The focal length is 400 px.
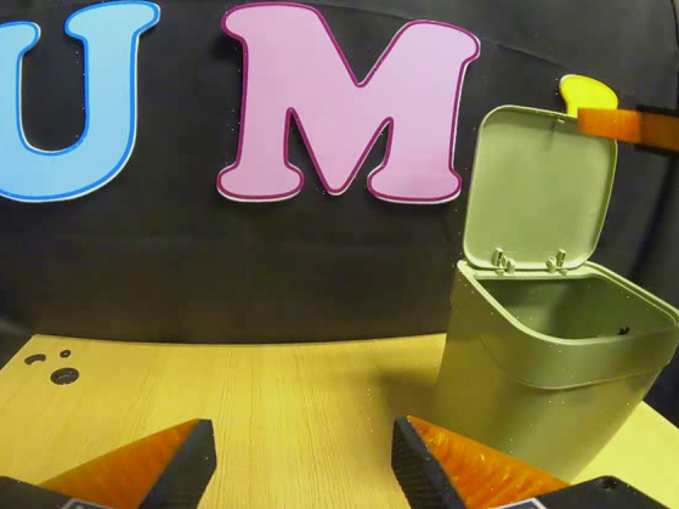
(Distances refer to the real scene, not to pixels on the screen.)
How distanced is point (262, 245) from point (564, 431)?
0.455 m

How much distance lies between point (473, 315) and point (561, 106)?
0.442 m

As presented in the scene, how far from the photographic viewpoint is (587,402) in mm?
257

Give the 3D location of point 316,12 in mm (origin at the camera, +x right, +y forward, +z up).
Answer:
(-18, 391, 336)

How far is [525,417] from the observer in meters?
0.265

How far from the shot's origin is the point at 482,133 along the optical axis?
0.359m

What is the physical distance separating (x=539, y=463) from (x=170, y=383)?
1.746 feet

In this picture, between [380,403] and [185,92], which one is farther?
[380,403]

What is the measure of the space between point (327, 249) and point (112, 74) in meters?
0.401

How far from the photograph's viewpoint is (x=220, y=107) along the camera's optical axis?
16.66 inches

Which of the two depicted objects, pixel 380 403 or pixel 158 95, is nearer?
pixel 158 95

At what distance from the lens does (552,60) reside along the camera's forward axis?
476 mm

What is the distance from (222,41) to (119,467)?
0.474 meters

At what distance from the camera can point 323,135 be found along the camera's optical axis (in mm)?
470

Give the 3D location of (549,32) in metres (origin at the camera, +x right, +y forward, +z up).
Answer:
(0.347, 0.453, 0.394)

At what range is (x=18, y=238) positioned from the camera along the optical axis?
1.438 feet

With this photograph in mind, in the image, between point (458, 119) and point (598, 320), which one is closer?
point (598, 320)

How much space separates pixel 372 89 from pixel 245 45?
169mm

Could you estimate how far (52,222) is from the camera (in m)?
0.440

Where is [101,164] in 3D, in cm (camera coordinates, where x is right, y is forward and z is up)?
(-29.6, 41.1, 13.1)

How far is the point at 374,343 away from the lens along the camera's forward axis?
703 millimetres
